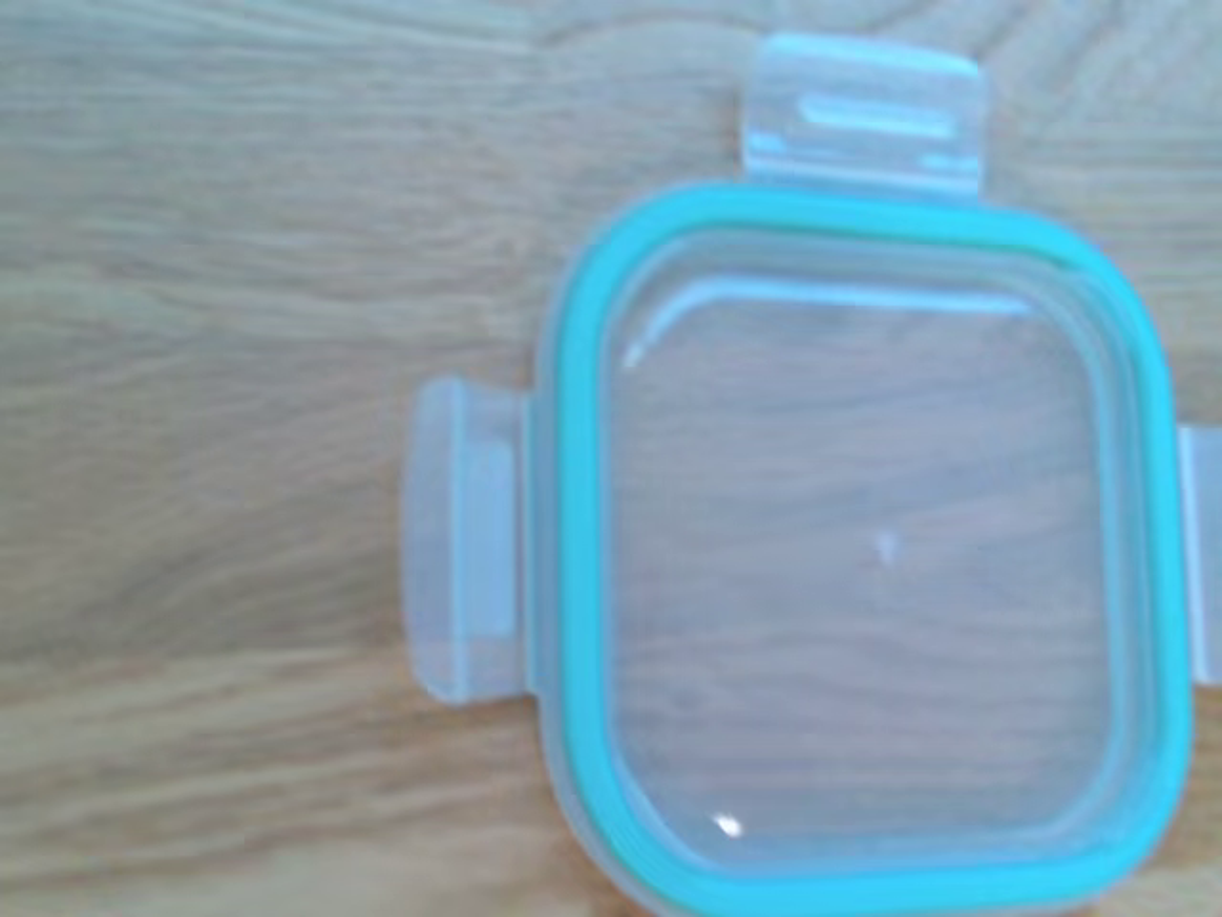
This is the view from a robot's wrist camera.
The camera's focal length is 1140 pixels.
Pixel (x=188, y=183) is 0.0 cm above the tabletop.
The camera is 19.9 cm above the tabletop.
